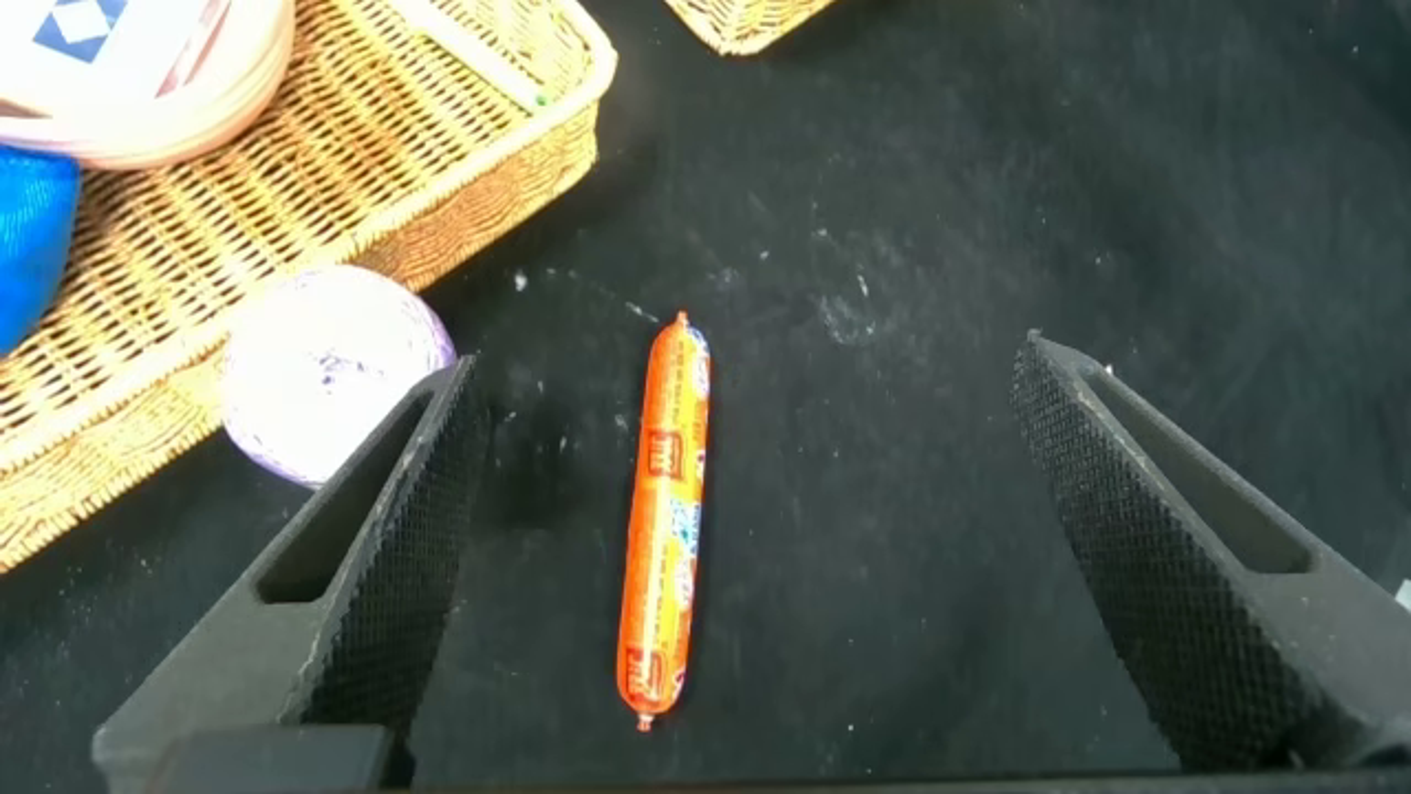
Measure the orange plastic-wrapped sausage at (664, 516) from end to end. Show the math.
True size ≈ 17.7 cm
Edge pixels: (646, 729), (683, 313)
Size in pixels = √((683 - 646)² + (729 - 313)²) = 418 px
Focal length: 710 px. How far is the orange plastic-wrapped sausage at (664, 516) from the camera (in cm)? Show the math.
Distance = focal length × true size / size in pixels = 710 × 17.7 / 418 = 30.1 cm
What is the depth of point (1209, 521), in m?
0.087
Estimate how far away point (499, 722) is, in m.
0.285
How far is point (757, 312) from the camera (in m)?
0.362
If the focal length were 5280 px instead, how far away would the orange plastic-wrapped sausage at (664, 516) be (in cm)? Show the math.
Distance = focal length × true size / size in pixels = 5280 × 17.7 / 418 = 223.6 cm
